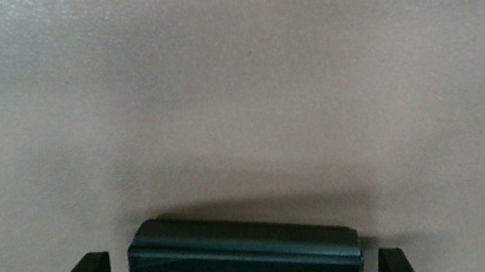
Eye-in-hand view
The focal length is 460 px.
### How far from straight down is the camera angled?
~21°.

